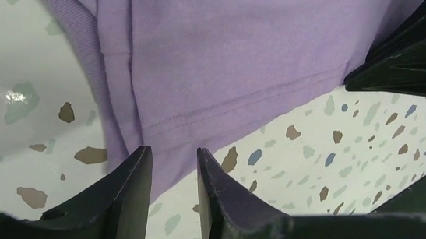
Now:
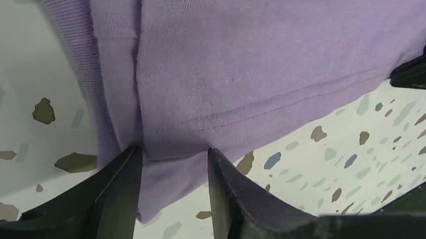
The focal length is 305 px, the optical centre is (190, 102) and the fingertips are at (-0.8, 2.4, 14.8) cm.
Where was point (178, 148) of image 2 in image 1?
[170, 141]
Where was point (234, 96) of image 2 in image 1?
[208, 96]
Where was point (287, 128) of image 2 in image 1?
[256, 121]
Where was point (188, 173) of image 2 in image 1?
[179, 162]
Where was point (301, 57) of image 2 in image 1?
[259, 65]
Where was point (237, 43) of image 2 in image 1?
[205, 55]
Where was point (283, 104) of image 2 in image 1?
[249, 102]
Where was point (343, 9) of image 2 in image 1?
[286, 26]
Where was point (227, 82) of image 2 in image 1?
[202, 85]
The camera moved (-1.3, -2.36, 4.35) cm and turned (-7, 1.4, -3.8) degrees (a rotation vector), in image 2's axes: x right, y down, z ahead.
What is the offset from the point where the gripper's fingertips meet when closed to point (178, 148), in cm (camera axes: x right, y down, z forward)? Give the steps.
Same point in image 1: (170, 141)
Lens distortion: small
With the camera's turn undone = (170, 141) rotated by (7, -1.4, 3.8) degrees = (161, 102)
Shift in y = 102 - 148 = -46 px
Pixels from centre = 102 - 102 = 0 px
Depth = (focal length · move down - pixels from centre · move ahead) / shift = (305 · (-2.36) - 0 · 4.35) / (-46) = (-719.8 - 0) / (-46) = -719.8 / (-46) = 15.6 cm
Right of the camera = (x - centre x) · depth / focal length = (178 - 190) · 15.6 / 305 = -0.6 cm
Down from the camera = (y - centre y) · depth / focal length = (148 - 102) · 15.6 / 305 = 2.4 cm
From the fingertips = (right, down, depth) - fingertips = (-0.6, 2.4, 15.6) - (-0.8, 2.4, 14.8) = (0.2, 0.0, 0.8) cm
Between the fingers? maybe
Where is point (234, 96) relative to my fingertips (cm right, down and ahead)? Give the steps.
Same point in image 1: (208, 96)
Lens distortion: small
With the camera's turn undone = (208, 96) rotated by (7, -1.4, 3.8) degrees = (202, 59)
Shift in y = 59 - 96 = -37 px
Pixels from centre = 59 - 102 = -43 px
Depth = (focal length · move down - pixels from centre · move ahead) / shift = (305 · (-2.36) - (-43) · 4.35) / (-37) = (-719.8 - (-187.05)) / (-37) = -532.75 / (-37) = 14.4 cm
Right of the camera = (x - centre x) · depth / focal length = (234 - 190) · 14.4 / 305 = 2.1 cm
Down from the camera = (y - centre y) · depth / focal length = (96 - 102) · 14.4 / 305 = -0.3 cm
From the fingertips = (right, down, depth) - fingertips = (2.1, -0.3, 14.4) - (-0.8, 2.4, 14.8) = (2.9, -2.7, -0.4) cm
Between the fingers? no
